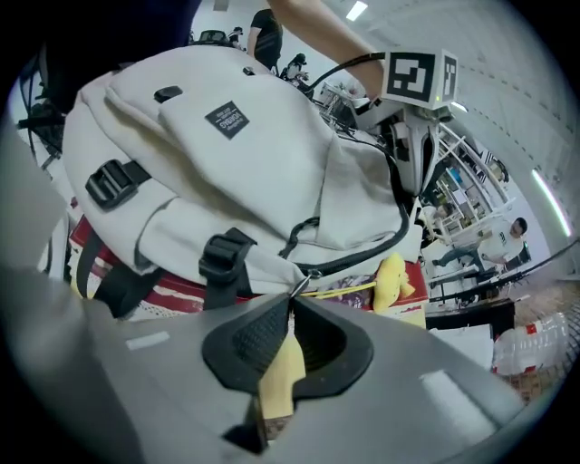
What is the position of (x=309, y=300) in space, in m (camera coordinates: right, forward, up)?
(0.012, 0.094, -0.054)

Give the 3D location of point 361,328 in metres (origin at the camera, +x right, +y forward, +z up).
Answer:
(0.033, 0.053, -0.049)

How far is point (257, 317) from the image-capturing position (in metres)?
0.069

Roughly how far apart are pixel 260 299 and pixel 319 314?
0.143 feet

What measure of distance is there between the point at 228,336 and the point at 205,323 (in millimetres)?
13

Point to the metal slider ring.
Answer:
(304,283)

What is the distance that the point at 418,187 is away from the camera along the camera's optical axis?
0.160m

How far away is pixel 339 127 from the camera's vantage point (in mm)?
2477

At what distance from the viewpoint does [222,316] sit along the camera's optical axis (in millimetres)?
61

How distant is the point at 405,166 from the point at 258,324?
257 millimetres

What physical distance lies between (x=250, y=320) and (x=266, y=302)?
0.023 m

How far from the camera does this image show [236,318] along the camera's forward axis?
0.061m

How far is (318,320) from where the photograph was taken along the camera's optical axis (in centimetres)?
7.4

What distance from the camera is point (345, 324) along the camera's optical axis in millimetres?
59

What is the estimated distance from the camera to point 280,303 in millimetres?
90
